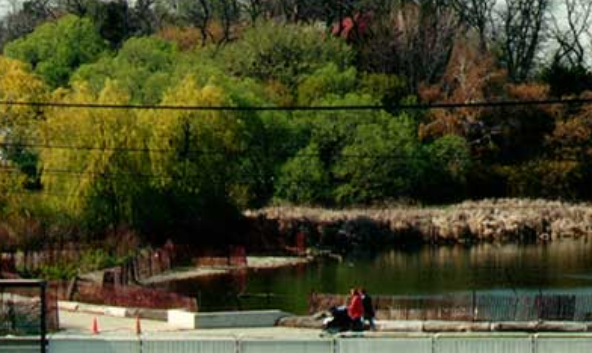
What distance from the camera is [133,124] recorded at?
7877cm

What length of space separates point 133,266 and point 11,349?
32987mm

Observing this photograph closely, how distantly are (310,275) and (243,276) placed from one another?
4.62 metres

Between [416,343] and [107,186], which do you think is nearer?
[416,343]

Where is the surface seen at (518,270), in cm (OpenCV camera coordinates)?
(1223, 517, 7897)

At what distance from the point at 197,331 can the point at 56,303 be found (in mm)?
6871

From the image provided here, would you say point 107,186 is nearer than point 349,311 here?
No

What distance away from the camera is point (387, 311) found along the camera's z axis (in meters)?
51.4

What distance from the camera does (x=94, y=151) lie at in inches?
2969

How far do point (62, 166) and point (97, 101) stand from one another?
5905 mm

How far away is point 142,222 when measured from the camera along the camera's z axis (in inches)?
3070

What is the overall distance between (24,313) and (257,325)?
25.6 ft

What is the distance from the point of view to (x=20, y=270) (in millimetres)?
65083

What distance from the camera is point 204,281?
73.0 metres

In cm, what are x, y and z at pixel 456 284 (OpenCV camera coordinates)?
(804, 539, 7200)

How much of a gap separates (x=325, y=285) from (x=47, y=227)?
1442 cm

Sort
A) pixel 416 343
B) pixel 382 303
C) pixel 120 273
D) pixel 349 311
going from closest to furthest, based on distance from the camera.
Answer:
pixel 416 343
pixel 349 311
pixel 382 303
pixel 120 273

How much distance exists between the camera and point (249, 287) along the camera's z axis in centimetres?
7133

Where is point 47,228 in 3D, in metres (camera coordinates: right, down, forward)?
(-12.61, 2.64, 73.07)

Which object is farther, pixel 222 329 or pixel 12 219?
pixel 12 219

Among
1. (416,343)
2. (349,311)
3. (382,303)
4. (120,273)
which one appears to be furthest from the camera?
(120,273)

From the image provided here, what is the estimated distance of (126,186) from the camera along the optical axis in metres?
76.8

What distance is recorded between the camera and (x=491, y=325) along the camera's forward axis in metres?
48.4
